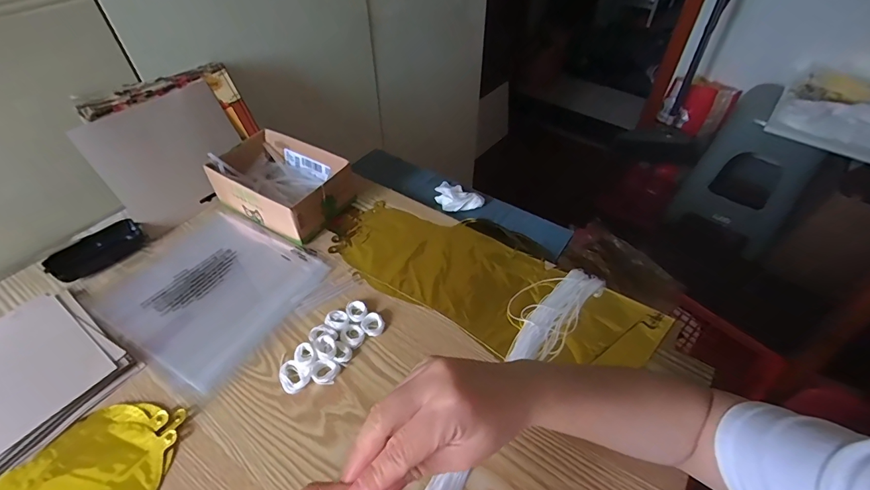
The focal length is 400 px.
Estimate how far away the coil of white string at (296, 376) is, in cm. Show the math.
Endpoints: (293, 360), (293, 394)
Actual size ≈ 3.6 cm
Size in pixels = 394 - 360 = 34 px
Depth = focal length · actual size / size in pixels = 400 · 3.6 / 34 = 42.4 cm
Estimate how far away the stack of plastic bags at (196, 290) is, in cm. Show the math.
Endpoints: (270, 232), (147, 358)
Actual size ≈ 23.0 cm
Size in pixels = √((270 - 147)² + (358 - 232)²) = 176 px
Depth = focal length · actual size / size in pixels = 400 · 23.0 / 176 = 52.3 cm
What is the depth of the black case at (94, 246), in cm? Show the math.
Endpoints: (46, 272), (140, 224)
Actual size ≈ 14.3 cm
Size in pixels = √((140 - 46)² + (272 - 224)²) = 106 px
Depth = focal length · actual size / size in pixels = 400 · 14.3 / 106 = 54.0 cm
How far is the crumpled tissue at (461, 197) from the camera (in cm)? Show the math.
Endpoints: (434, 188), (484, 203)
Actual size ≈ 8.4 cm
Size in pixels = √((484 - 434)² + (203 - 188)²) = 52 px
Depth = focal length · actual size / size in pixels = 400 · 8.4 / 52 = 64.6 cm
